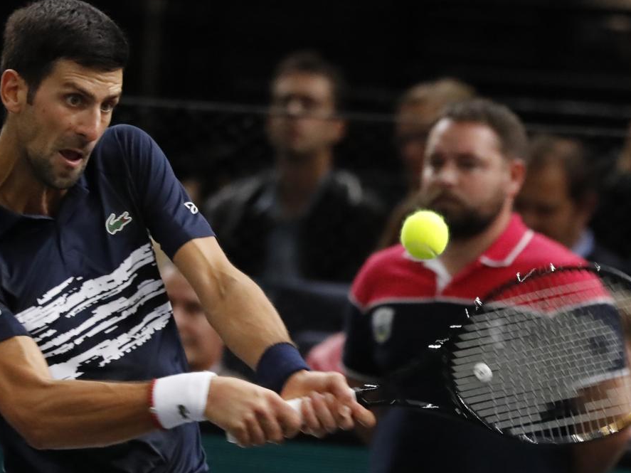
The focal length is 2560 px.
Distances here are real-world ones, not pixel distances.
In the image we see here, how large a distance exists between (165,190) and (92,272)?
0.32 meters

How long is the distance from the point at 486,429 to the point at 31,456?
109cm

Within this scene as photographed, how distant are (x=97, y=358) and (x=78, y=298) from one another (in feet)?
0.48

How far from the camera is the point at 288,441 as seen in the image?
9031 mm

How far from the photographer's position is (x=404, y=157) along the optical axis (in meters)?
9.84

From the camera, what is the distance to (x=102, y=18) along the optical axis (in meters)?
5.55

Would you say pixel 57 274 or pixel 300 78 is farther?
pixel 300 78

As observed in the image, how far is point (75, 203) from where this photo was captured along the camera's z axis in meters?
5.84

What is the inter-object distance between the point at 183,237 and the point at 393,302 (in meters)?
2.00

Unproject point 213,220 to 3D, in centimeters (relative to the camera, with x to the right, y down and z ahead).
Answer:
(-39, -6, 990)

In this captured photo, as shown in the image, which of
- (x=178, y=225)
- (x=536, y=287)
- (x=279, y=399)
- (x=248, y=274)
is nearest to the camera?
(x=279, y=399)

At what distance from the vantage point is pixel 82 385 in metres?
5.28

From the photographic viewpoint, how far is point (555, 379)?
665 centimetres

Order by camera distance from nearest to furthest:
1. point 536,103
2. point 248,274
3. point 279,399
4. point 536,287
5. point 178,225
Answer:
point 279,399, point 178,225, point 536,287, point 248,274, point 536,103

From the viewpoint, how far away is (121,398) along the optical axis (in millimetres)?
5208

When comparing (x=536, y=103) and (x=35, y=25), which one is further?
(x=536, y=103)

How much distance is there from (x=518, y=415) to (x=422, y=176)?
10.5ft

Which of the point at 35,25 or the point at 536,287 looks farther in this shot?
the point at 536,287

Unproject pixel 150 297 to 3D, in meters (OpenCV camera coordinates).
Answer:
(-0.38, 0.14, 5.85)

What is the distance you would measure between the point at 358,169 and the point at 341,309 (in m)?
0.63

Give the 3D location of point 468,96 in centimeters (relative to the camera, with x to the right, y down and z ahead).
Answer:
(63, -58, 1056)

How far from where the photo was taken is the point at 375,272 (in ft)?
26.4

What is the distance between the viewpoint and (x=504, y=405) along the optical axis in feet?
21.3
